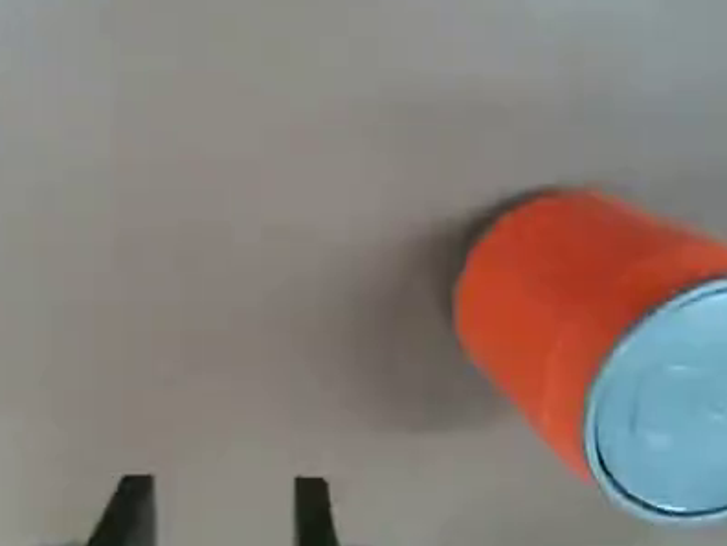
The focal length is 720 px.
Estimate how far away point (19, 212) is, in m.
0.542
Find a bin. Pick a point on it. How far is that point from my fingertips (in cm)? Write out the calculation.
Where the fingertips would meet: at (226, 513), depth ≈ 15.6 cm
Bin: at (610, 348), depth ≈ 40.0 cm
Ahead = object depth - fingertip depth = 40.0 - 15.6 = 24.4 cm
Right of the fingertips ≈ 20.4 cm
Down from the fingertips ≈ -1.3 cm
Distance = √(ahead² + right² + down²) = √(24.4² + 20.4² + (-1.3)²) = 31.8 cm
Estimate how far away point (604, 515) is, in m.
0.685
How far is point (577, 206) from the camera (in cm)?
52.1
